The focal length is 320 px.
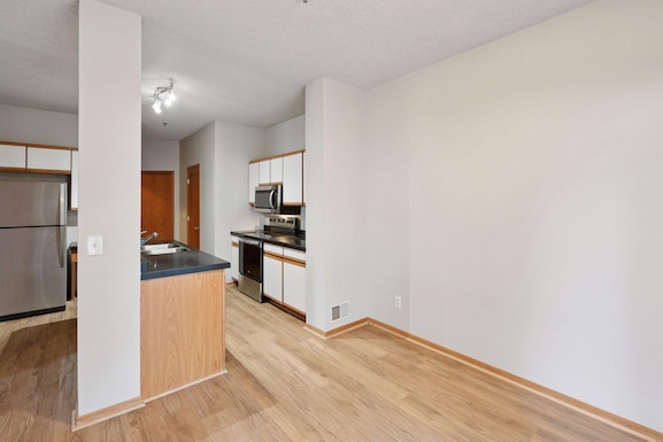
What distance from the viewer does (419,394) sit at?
87.9 inches

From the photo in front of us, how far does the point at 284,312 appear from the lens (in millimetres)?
3848

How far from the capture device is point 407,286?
3.10m

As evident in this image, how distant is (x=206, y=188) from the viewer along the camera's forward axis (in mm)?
5146

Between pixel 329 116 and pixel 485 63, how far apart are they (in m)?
1.42

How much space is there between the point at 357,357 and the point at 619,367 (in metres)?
1.77

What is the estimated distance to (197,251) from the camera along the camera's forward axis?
290cm

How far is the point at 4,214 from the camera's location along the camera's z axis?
349 cm

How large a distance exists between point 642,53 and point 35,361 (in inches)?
192

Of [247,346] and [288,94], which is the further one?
[288,94]

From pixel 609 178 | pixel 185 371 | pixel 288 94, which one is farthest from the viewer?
pixel 288 94

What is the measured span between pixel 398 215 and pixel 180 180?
4.79 meters

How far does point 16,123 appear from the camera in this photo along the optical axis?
4059mm

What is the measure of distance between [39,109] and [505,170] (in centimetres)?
561

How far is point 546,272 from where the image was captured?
2.22 meters

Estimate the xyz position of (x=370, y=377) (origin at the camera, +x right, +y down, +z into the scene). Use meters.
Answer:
(0.30, 1.22, 2.46)

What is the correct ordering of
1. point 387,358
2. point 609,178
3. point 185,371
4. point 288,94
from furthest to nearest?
point 288,94, point 387,358, point 185,371, point 609,178

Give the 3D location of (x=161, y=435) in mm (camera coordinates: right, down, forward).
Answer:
(-977, 1235, 1810)

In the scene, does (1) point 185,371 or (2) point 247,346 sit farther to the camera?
(2) point 247,346

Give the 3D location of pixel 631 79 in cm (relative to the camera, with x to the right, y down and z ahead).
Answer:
(177, -83, 187)

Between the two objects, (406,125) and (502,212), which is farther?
(406,125)

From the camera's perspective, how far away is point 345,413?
2.02 metres

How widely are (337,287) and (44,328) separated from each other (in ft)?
10.3
